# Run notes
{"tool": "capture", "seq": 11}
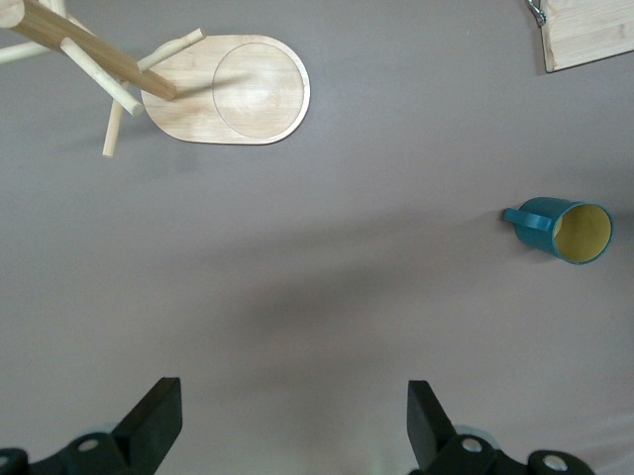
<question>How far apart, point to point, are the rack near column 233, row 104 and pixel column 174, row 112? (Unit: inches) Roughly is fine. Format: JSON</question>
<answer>{"answer_in": 3}</answer>
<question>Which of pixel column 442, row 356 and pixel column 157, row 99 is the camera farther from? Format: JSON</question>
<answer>{"answer": "pixel column 442, row 356"}</answer>
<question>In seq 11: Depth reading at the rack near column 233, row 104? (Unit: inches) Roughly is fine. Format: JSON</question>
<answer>{"answer_in": 20}</answer>
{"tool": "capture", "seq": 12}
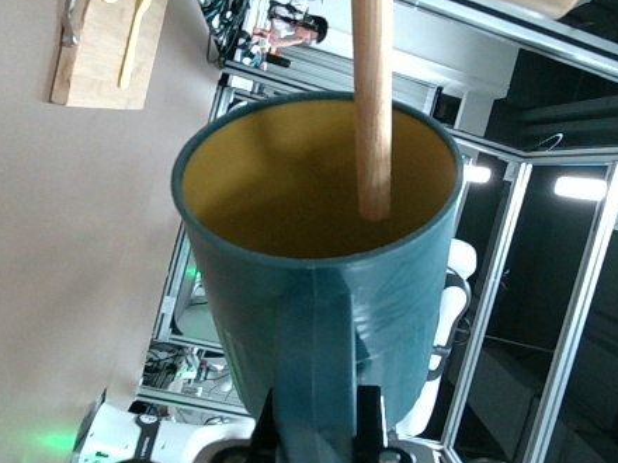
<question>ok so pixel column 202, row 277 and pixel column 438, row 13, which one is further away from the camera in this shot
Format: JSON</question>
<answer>{"answer": "pixel column 438, row 13"}</answer>
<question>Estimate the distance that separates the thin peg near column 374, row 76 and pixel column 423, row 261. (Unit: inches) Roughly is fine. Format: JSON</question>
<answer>{"answer_in": 2}</answer>
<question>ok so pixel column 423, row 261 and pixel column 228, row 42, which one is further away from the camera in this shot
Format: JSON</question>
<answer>{"answer": "pixel column 228, row 42"}</answer>
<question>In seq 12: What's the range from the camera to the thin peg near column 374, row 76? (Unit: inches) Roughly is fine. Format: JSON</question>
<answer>{"answer_in": 5}</answer>
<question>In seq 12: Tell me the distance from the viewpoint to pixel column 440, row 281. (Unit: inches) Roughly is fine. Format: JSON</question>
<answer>{"answer_in": 6}</answer>
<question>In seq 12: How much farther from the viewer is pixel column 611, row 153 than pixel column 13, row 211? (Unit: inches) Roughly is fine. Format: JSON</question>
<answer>{"answer_in": 36}</answer>
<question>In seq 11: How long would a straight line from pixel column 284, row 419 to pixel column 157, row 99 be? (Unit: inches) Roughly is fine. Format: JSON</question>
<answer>{"answer_in": 20}</answer>
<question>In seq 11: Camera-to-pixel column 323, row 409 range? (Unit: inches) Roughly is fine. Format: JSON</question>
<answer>{"answer_in": 24}</answer>
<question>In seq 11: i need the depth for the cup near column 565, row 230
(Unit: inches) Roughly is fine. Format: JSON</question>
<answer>{"answer_in": 22}</answer>
